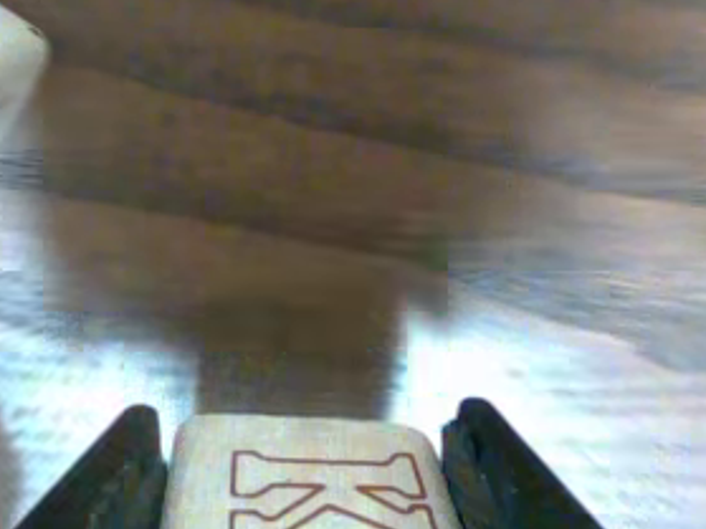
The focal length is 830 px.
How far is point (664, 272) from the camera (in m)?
0.108
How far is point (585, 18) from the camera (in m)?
0.099
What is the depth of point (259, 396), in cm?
11.2
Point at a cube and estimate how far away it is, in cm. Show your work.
Location: (312, 525)
Opposite edges: (163, 515), (454, 515)
Apparent size = 454 - 163 = 291 px
True size: about 2.7 cm
Distance = focal length * true size / apparent size = 830 * 2.7 / 291 = 7.7 cm
